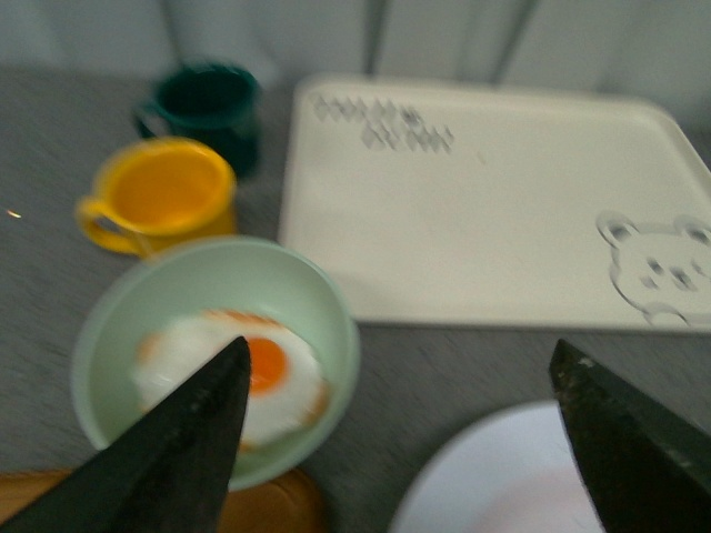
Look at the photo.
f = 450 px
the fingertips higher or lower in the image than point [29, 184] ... lower
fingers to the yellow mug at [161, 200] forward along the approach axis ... 202mm
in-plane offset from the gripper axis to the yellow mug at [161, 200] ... left by 140mm and down by 39mm
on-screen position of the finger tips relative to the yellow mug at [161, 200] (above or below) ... below
